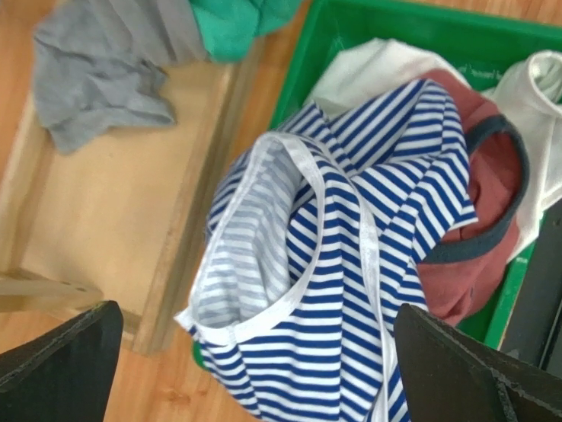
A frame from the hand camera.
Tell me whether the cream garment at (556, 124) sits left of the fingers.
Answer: No
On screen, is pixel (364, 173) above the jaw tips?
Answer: Yes
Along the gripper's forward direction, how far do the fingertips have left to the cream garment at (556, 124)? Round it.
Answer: Around 24 cm
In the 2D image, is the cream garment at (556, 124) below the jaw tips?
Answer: No
